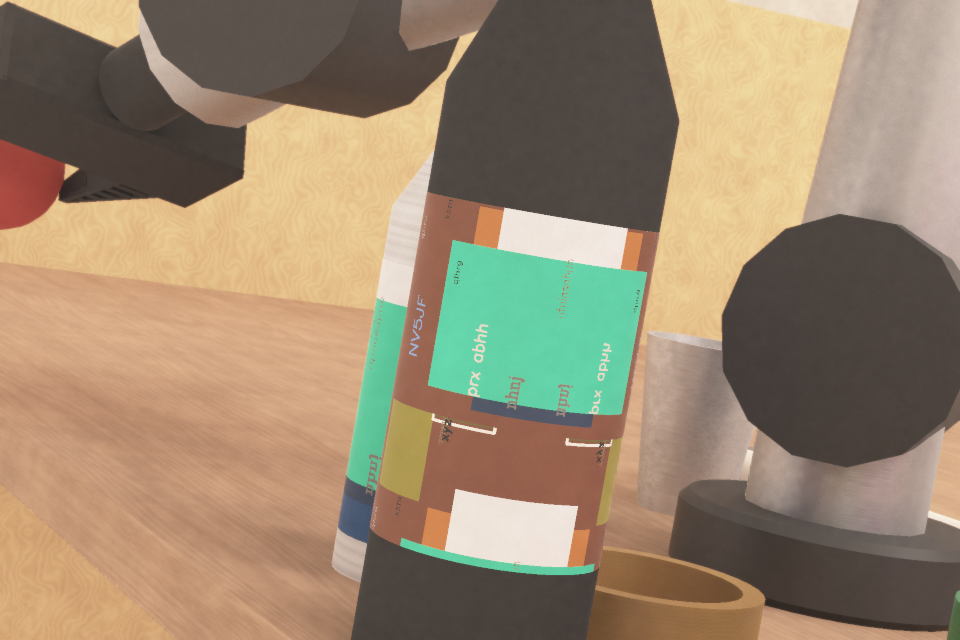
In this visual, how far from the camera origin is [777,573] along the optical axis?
84.0 centimetres

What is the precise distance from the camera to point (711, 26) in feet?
6.829

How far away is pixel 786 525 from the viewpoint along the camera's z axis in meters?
0.842

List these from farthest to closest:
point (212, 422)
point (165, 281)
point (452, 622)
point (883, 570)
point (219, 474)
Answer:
point (165, 281) → point (212, 422) → point (219, 474) → point (883, 570) → point (452, 622)

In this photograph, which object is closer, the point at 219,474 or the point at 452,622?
the point at 452,622

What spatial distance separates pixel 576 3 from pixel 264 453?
0.443m

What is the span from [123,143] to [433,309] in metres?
0.385

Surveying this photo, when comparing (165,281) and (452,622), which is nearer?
(452,622)

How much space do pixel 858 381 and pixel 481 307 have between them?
0.270 meters

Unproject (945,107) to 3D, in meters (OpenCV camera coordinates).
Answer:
(0.194, -0.088, 0.842)

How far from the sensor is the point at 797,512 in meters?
0.865

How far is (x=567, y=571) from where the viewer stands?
63.4 centimetres

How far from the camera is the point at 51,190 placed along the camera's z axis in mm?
1047

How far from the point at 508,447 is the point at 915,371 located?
27.0cm

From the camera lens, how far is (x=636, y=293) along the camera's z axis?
635 mm

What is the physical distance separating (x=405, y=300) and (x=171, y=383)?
482 millimetres

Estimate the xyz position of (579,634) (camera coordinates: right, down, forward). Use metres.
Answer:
(0.032, 0.100, 0.647)

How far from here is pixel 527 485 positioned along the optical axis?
0.622 meters

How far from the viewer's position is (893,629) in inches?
33.13

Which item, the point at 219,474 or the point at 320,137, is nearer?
the point at 219,474

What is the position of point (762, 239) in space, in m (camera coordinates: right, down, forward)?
(0.300, -0.086, 2.151)

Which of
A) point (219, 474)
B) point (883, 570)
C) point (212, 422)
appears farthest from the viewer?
point (212, 422)

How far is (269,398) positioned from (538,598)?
601 mm
